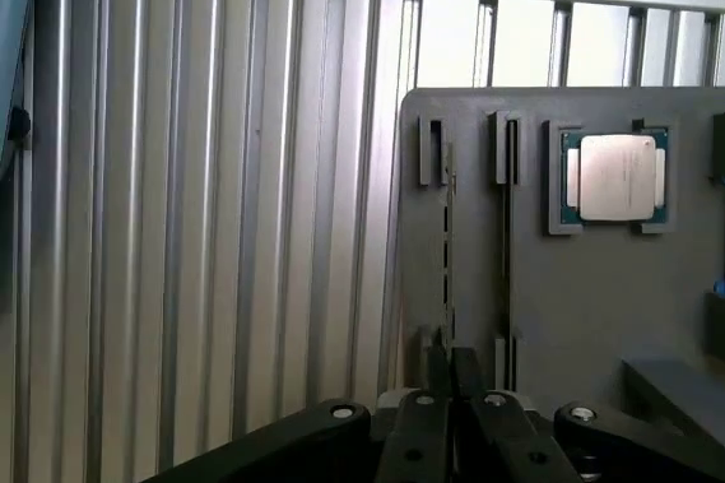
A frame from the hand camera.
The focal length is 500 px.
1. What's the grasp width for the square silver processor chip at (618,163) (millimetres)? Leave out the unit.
38
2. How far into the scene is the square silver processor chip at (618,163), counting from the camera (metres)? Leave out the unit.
0.245
